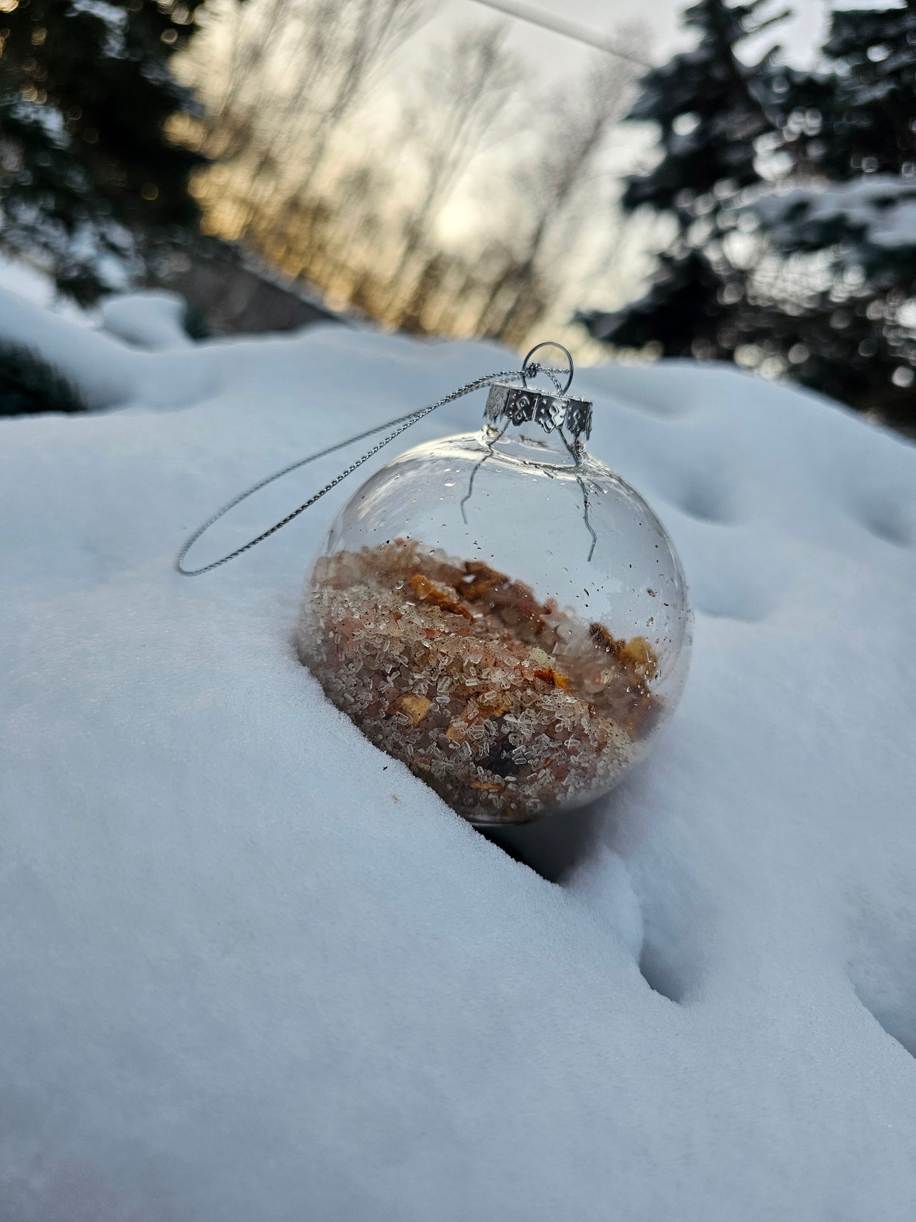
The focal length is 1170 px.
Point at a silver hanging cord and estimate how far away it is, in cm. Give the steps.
Location: (366, 457)
Endpoints: (175, 560), (563, 351)
Apparent size = sqrt((563 - 175)**2 + (560 - 351)**2) = 441 px
Physical size ~ 9.9 cm
Distance from the camera = focal length * physical size / apparent size = 1170 * 9.9 / 441 = 26.3 cm
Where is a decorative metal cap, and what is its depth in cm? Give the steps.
Location: (539, 409)
Endpoints: (486, 399), (590, 419)
Apparent size = sqrt((590 - 486)**2 + (419 - 399)**2) = 106 px
Physical size ~ 2.1 cm
Distance from the camera = focal length * physical size / apparent size = 1170 * 2.1 / 106 = 23.2 cm
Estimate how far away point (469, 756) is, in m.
0.210
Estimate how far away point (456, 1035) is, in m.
0.172
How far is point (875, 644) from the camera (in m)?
0.282
